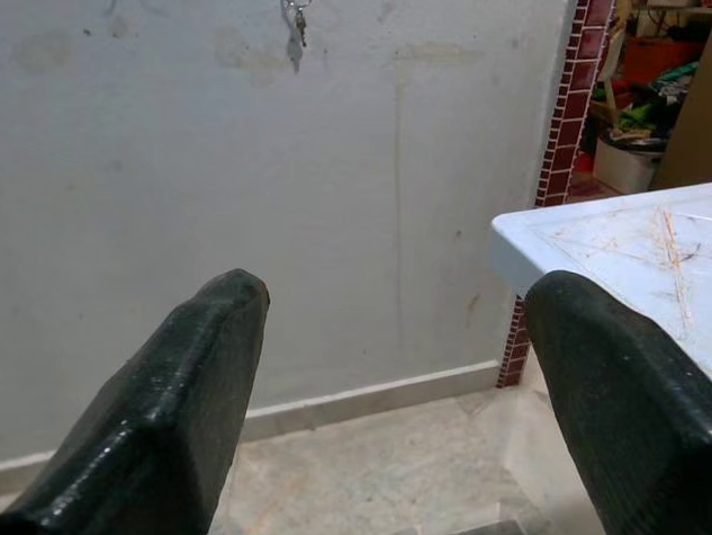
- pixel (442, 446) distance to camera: 43.1 inches
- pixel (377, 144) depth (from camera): 33.2 inches
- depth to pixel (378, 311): 40.3 inches
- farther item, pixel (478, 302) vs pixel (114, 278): Pixel (478, 302)
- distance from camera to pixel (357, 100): 31.3 inches
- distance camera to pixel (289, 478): 40.7 inches
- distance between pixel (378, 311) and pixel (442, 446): 14.6 inches
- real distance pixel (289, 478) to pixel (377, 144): 29.5 inches
